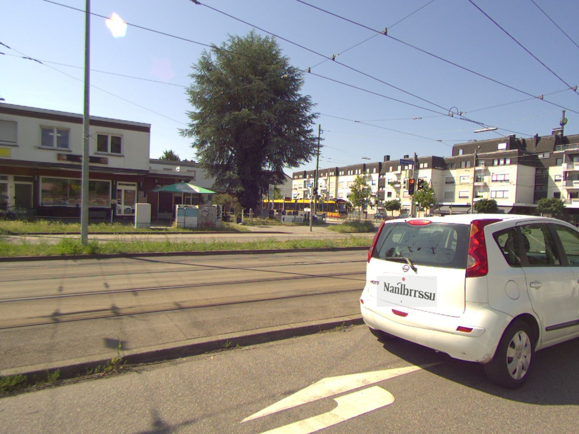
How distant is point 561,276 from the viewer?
387cm

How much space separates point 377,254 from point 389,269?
30 centimetres

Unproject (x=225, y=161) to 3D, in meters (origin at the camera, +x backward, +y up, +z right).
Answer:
(-39.23, 5.83, -7.00)

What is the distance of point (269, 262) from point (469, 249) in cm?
682

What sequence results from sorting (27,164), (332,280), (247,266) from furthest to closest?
(27,164), (247,266), (332,280)

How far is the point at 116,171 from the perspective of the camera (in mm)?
27058

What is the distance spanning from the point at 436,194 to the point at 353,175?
1692cm

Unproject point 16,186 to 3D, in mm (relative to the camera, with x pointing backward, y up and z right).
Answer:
(-24477, 2050, -18897)

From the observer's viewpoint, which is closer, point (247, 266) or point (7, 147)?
point (247, 266)

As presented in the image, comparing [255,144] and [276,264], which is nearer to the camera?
[276,264]

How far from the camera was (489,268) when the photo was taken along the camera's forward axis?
3.31m

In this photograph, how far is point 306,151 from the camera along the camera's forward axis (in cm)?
3895

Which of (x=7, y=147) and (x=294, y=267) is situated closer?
(x=294, y=267)

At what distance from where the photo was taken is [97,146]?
28275 mm

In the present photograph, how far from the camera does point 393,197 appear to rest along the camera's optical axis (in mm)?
76630

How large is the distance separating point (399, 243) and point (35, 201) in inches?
1082

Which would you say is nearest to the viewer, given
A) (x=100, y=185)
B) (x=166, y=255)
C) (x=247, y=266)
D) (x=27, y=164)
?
(x=247, y=266)

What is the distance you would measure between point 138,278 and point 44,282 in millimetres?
1577

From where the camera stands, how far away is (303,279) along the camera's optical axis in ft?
24.9

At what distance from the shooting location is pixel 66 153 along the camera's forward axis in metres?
23.5

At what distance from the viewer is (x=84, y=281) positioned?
654cm

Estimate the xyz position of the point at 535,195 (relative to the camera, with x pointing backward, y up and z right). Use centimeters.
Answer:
(-6594, 357, 4346)

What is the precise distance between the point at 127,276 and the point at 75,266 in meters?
1.71
